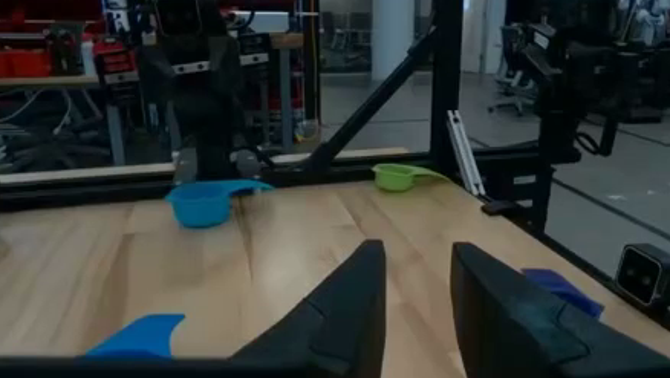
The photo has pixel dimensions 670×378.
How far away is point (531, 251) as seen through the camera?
0.554 metres

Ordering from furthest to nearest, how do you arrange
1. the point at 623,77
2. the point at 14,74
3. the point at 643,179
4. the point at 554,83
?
the point at 643,179 → the point at 14,74 → the point at 554,83 → the point at 623,77

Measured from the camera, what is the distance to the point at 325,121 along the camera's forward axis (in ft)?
15.513

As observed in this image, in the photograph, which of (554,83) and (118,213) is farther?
(554,83)

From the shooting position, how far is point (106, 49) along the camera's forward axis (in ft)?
8.417

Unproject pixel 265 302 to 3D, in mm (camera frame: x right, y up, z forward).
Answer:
(-63, -105, 470)

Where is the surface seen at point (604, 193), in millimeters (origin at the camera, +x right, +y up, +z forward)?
(1842, -32, 3210)

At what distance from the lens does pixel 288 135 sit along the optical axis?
3.584 meters

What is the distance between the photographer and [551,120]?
2.810ft

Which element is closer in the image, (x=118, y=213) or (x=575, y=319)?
(x=575, y=319)

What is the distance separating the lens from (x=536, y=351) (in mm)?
63

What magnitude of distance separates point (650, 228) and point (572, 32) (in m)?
2.370

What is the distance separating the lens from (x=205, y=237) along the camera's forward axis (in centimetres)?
61.1

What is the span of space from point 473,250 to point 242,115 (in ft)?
2.210

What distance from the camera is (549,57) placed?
33.63 inches

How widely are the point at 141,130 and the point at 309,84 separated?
5.011 feet

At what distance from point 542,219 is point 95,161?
3261mm

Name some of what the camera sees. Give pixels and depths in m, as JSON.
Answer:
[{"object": "light blue cup", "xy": [202, 201], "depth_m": 0.624}]
